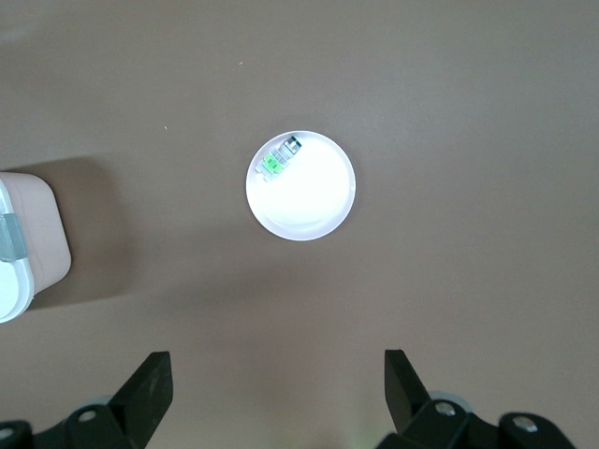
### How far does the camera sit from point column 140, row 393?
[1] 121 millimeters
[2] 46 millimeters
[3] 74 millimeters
1

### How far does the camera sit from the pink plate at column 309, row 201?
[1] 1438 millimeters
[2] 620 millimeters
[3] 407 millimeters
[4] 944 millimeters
2

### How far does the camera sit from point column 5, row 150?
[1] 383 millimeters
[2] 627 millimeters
2

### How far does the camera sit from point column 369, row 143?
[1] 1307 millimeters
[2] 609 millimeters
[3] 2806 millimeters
2

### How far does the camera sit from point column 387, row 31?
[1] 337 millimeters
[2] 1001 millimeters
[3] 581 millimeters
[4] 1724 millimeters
3

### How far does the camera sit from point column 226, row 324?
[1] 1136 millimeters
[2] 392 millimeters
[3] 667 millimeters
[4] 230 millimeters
3

